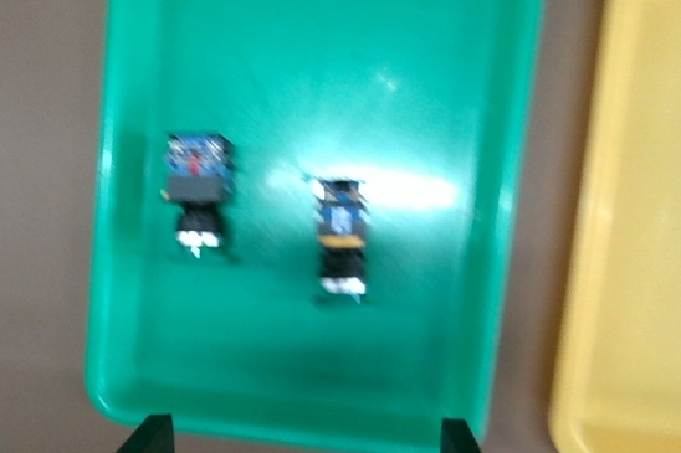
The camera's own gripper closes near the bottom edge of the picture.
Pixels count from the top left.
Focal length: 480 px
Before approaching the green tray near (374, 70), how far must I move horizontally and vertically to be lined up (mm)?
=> right: 32 and up: 161
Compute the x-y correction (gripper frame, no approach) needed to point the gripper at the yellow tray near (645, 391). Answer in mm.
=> right: 209 and down: 44
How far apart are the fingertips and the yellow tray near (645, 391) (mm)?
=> 255
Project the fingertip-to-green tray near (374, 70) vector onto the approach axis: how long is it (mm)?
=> 157
